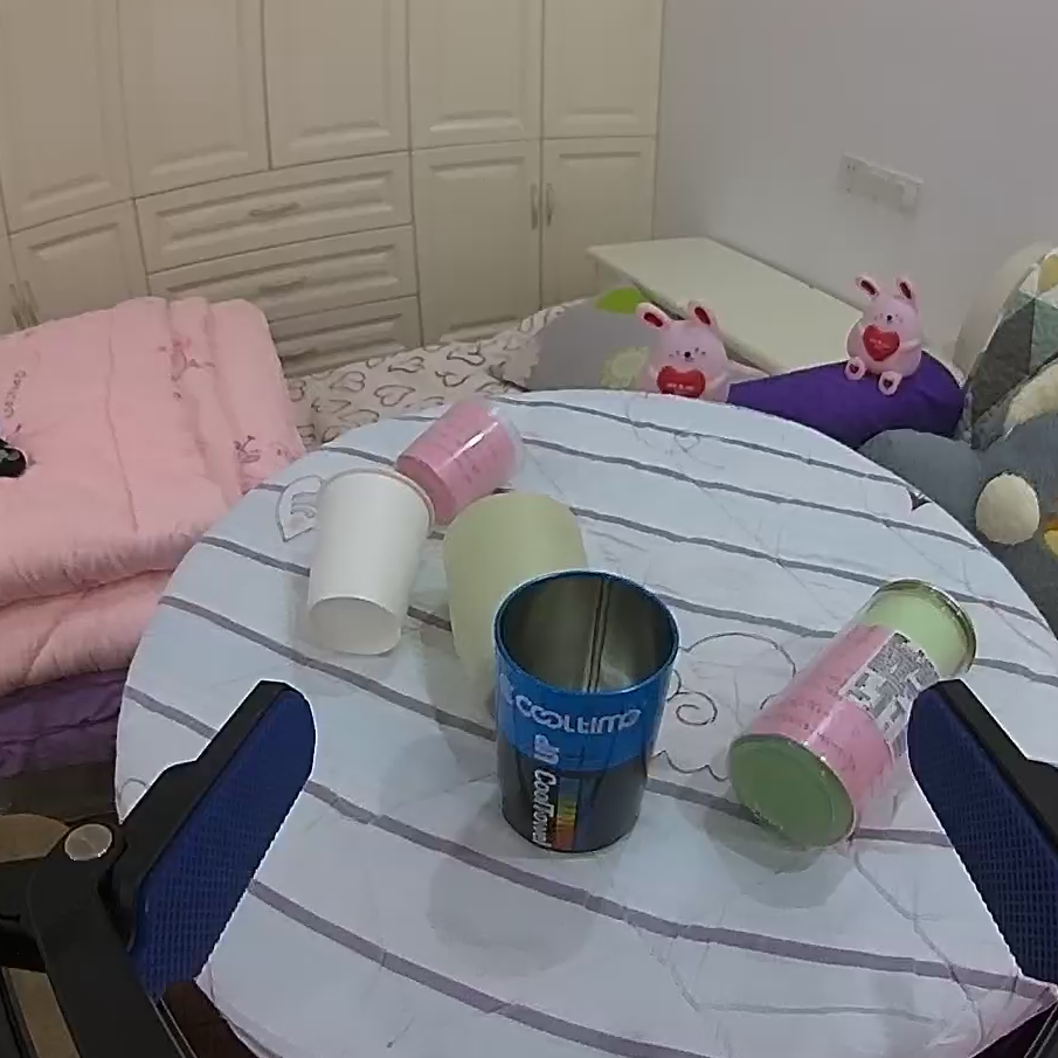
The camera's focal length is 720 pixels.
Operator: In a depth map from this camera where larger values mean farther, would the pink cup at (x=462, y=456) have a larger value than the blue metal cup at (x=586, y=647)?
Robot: yes
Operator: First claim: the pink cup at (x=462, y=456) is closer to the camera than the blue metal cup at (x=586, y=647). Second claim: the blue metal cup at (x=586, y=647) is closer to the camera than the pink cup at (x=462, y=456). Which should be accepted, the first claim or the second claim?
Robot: the second claim
